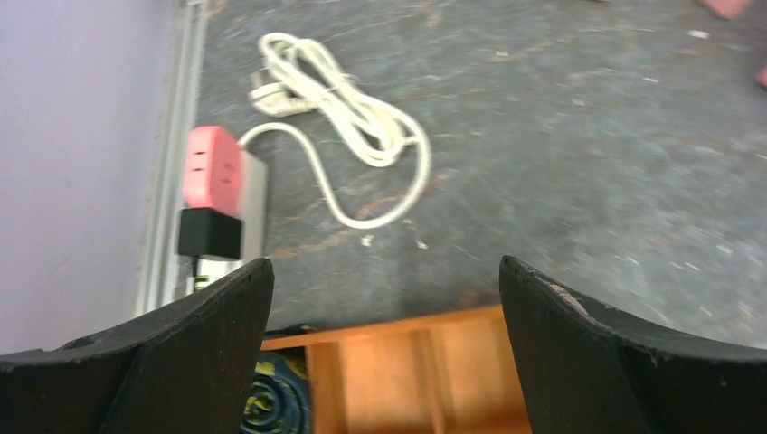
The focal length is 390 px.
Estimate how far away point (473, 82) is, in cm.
34.8
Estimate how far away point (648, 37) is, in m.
0.327
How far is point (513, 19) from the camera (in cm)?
35.3
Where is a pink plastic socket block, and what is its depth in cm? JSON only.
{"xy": [214, 154], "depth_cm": 28.9}
